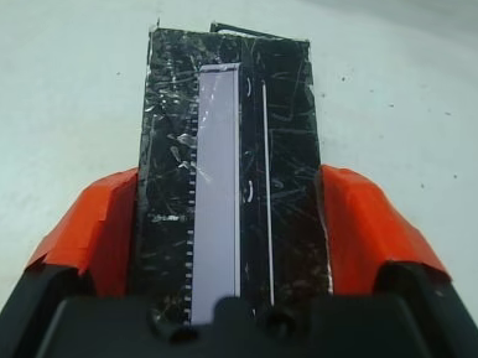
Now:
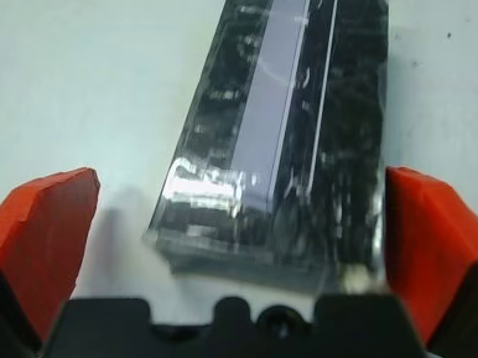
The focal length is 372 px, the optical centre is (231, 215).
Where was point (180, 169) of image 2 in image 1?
moved
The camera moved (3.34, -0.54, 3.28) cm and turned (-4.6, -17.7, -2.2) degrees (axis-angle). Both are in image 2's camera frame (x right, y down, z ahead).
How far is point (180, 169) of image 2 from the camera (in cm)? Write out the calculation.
Match in image 1: it moved, so can't triangulate
Estimated depth: about 11.8 cm
